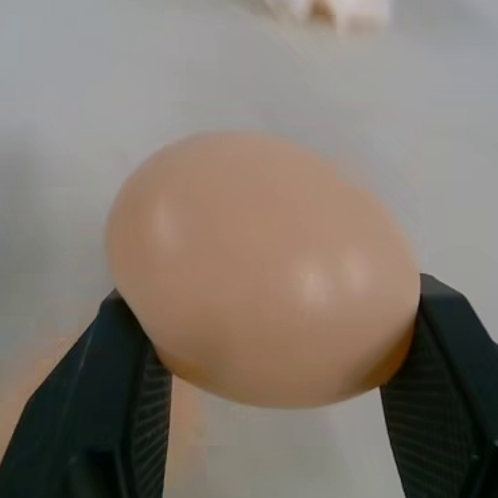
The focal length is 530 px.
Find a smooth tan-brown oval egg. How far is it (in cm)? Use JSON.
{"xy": [265, 268], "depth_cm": 6.7}
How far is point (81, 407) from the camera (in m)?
0.063
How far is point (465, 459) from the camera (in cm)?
6.1
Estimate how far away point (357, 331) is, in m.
0.069
